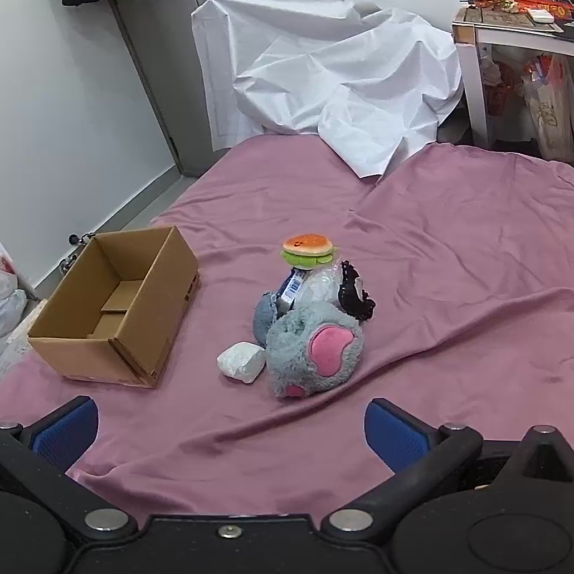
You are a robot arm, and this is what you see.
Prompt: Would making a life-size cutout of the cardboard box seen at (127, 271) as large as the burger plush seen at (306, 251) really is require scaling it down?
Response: Yes.

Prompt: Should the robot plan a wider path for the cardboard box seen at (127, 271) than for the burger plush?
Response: Yes.

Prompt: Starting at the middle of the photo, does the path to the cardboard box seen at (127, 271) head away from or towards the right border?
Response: Away from.

